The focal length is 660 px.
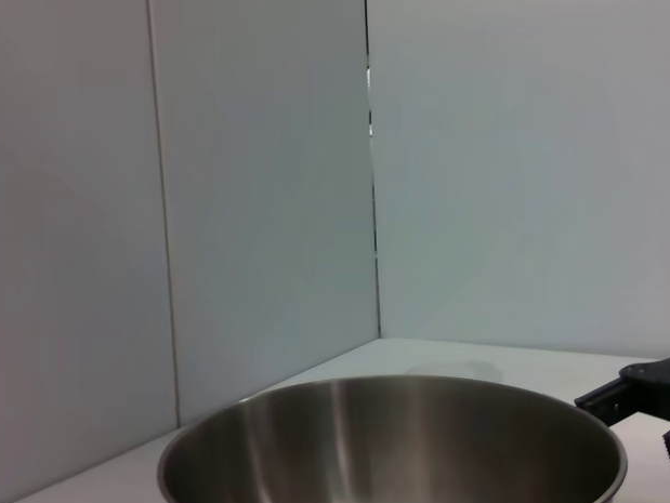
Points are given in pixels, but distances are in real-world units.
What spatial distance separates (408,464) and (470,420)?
0.05 meters

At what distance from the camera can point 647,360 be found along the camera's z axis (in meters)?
0.77

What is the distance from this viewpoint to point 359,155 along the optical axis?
0.91 metres

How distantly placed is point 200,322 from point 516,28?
20.56 inches

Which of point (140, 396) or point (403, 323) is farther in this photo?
point (403, 323)

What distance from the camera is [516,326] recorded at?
2.811 feet

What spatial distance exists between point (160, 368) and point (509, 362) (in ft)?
1.34

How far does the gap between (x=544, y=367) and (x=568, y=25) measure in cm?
40.1

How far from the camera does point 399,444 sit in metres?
0.41

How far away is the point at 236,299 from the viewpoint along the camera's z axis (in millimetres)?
692

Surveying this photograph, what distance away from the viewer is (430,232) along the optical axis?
2.972ft

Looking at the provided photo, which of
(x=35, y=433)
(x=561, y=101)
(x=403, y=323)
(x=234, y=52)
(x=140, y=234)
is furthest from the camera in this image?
(x=403, y=323)

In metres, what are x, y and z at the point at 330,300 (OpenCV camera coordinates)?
(-0.006, 0.063, 0.846)

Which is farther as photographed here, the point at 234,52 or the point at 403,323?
the point at 403,323

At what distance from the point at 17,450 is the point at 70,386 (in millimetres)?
60

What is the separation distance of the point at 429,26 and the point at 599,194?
0.31 metres

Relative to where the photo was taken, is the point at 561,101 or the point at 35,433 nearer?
the point at 35,433

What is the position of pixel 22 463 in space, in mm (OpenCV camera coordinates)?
(-231, 157, 490)

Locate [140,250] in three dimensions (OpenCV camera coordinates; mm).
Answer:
(-172, -1, 582)

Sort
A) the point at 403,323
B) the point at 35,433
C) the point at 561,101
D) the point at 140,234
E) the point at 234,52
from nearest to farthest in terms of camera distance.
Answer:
the point at 35,433
the point at 140,234
the point at 234,52
the point at 561,101
the point at 403,323

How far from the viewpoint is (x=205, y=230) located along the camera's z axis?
652 mm

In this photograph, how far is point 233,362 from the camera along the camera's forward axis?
687 mm

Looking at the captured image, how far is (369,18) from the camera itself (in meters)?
0.92
